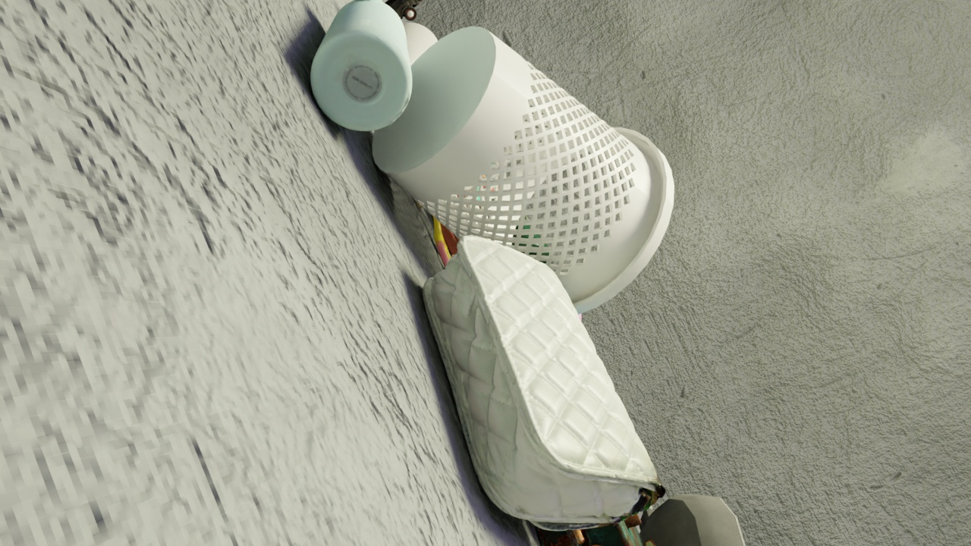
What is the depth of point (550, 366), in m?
0.44
